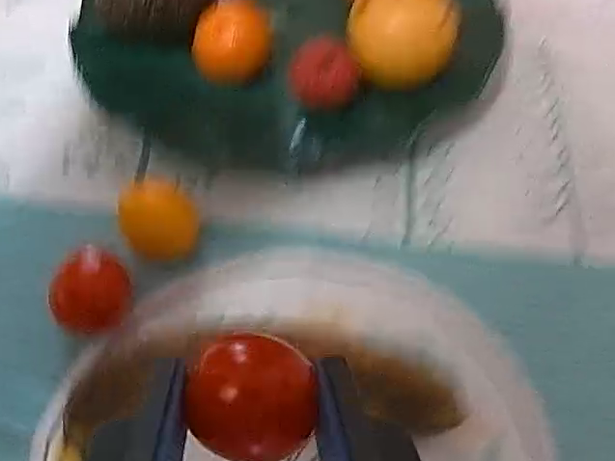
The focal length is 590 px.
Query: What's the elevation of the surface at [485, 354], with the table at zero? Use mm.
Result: 0 mm
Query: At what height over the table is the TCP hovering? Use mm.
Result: 93 mm
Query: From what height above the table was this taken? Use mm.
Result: 221 mm
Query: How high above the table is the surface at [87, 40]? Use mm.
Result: 23 mm
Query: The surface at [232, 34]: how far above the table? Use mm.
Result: 36 mm
